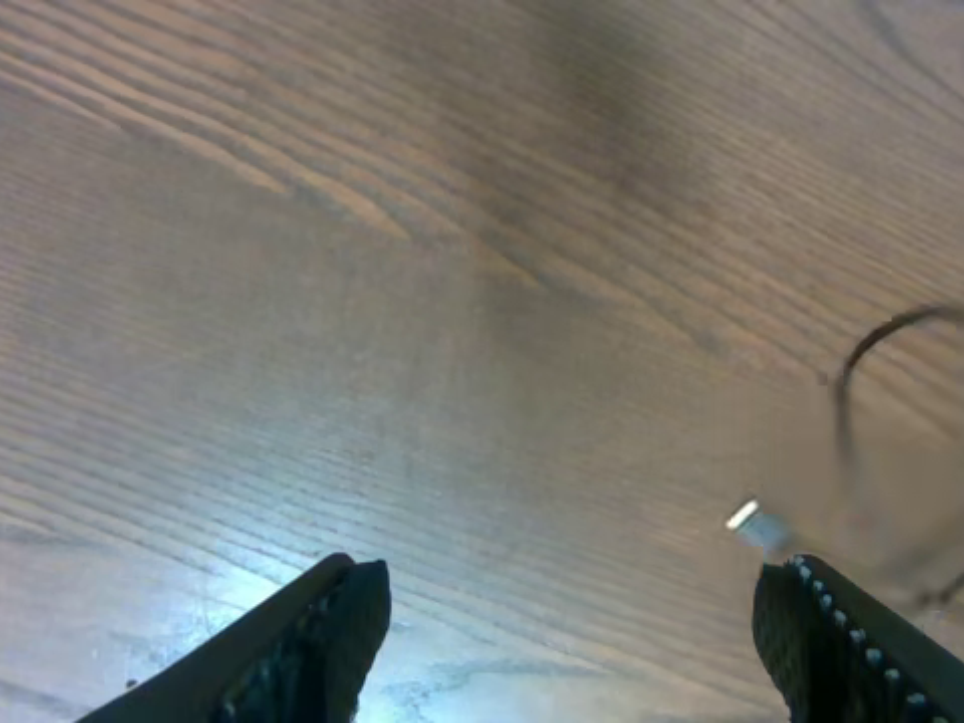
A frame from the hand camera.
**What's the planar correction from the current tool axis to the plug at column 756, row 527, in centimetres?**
You'd move 10.2 cm right and 17.3 cm down.

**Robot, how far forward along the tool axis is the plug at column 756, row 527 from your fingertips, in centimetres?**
Around 21.8 cm to go.

